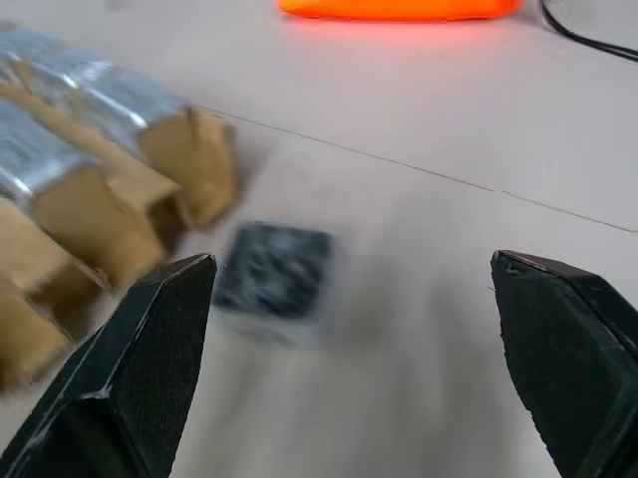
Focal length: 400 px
distance the surface at column 48, row 98 to the surface at column 115, row 201 ... 9.2 centimeters
distance the surface at column 93, row 200 to the surface at column 333, row 177 ... 11.1 centimeters
distance the surface at column 105, row 212 to the surface at column 156, row 226 ... 2.1 centimeters
the surface at column 93, row 200 depth from viewpoint ... 14.9 centimeters
the surface at column 156, row 226-to-surface at column 48, row 98 depth gap ... 4.6 centimeters
